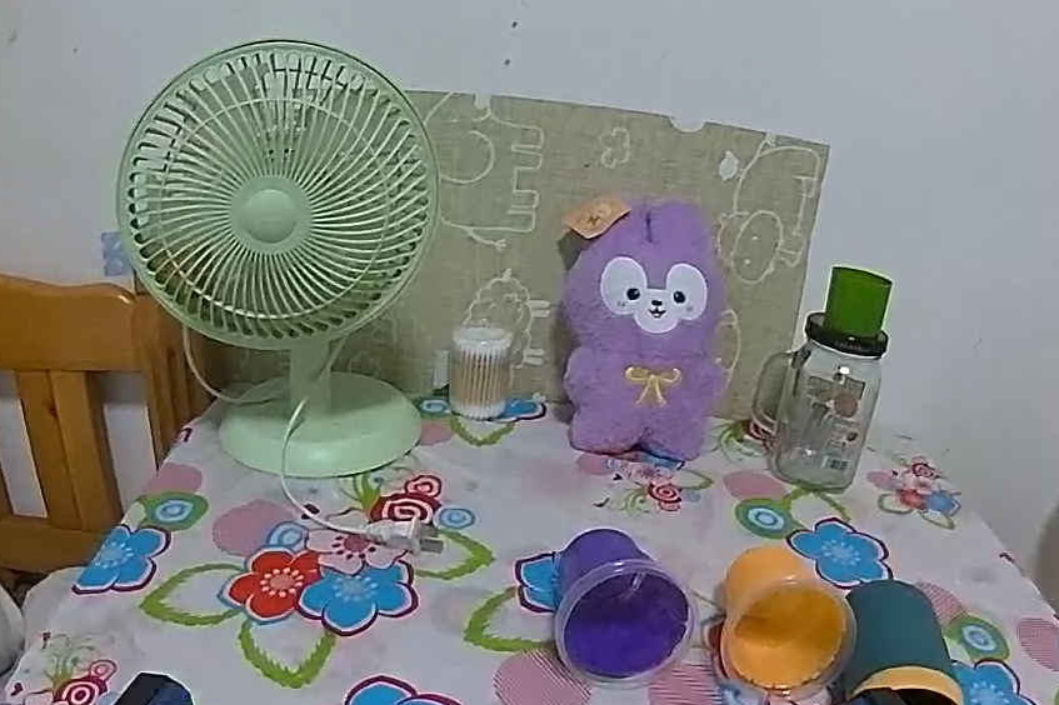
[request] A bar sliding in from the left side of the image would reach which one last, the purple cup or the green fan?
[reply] the purple cup
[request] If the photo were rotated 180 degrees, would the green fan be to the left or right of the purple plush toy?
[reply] right
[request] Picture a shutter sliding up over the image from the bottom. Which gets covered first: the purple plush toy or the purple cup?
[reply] the purple cup
